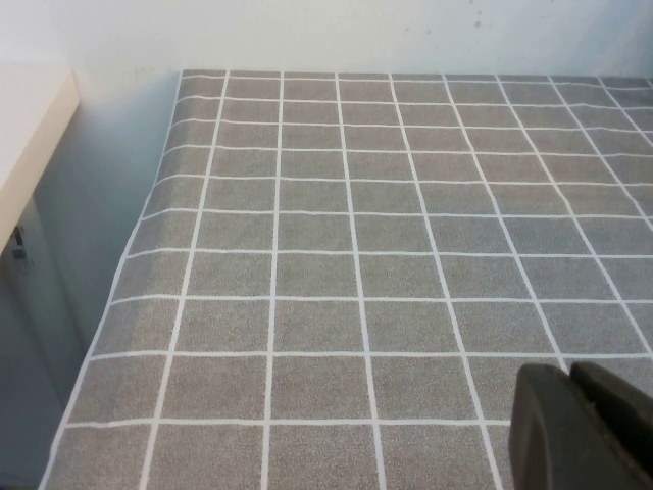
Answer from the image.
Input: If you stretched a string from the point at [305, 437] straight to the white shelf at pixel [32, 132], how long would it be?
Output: 33.7 centimetres.
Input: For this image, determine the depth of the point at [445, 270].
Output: 37.3 centimetres.
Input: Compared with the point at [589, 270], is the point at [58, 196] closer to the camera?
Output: No.
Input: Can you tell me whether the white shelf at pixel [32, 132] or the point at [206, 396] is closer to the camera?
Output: The point at [206, 396].
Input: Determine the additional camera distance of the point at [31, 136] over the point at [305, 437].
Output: 18.8 centimetres.
